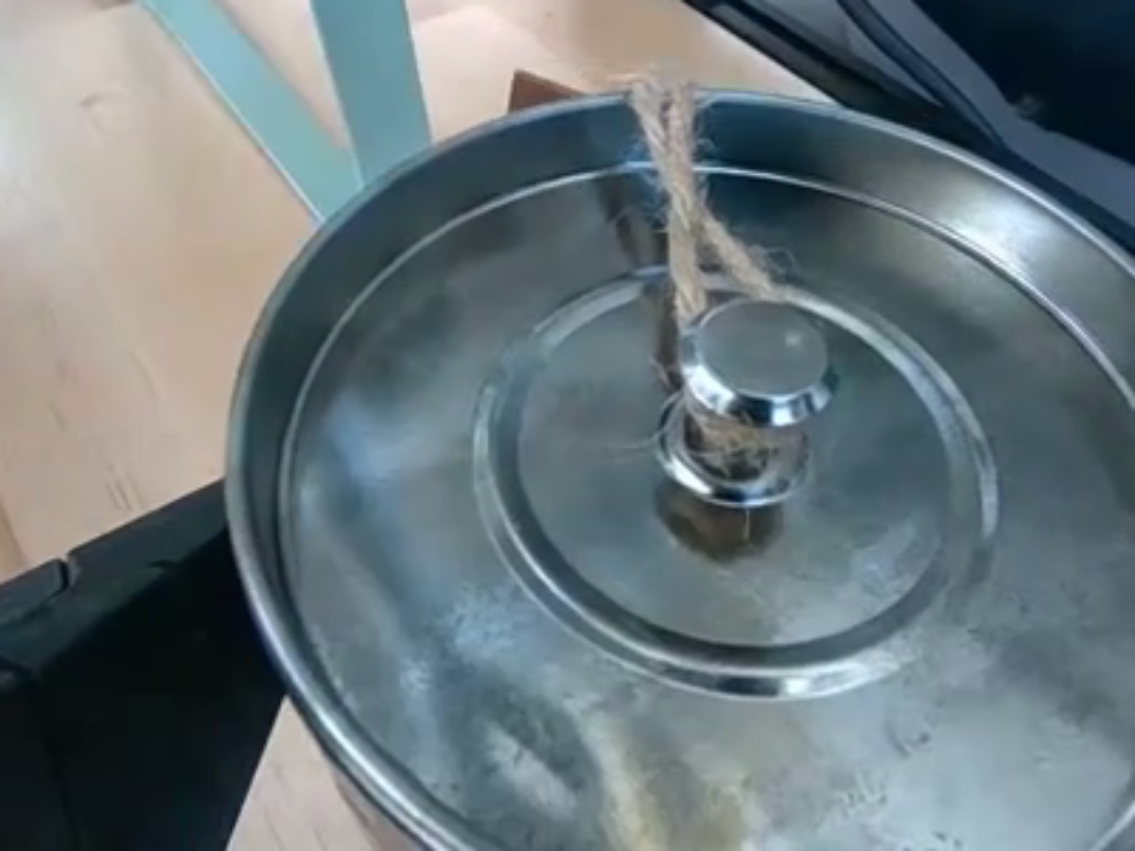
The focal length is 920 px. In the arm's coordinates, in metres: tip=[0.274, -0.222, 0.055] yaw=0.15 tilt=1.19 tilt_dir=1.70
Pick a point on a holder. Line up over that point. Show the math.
Holder: pixel (753, 429)
Spot straight below the gripper: (672, 508)
Error right in the image ~ 0.004 m
Error up in the image ~ -0.014 m, ignoring height (the point only appears above the landing spot because of the viewpoint)
Image right, in the arm's axes = (cos(yaw), sin(yaw)) = (cos(0.15), sin(0.15)) = (0.989, 0.149)
Image up, in the arm's axes = (-sin(yaw), cos(yaw)) = (-0.149, 0.989)
Move = error right * image right + error up * image up = 0.004 * (0.989, 0.149) + (-0.014) * (-0.149, 0.989) = (0.006, -0.013) m
New position = tip + move = (0.274, -0.222) + (0.006, -0.013) = (0.280, -0.235) m
Distance to move = sqrt(0.006**2 + (-0.013)**2) = 0.014 m
Lined up before the move (within 0.02 m)? 0.014 < 0.02, so yes
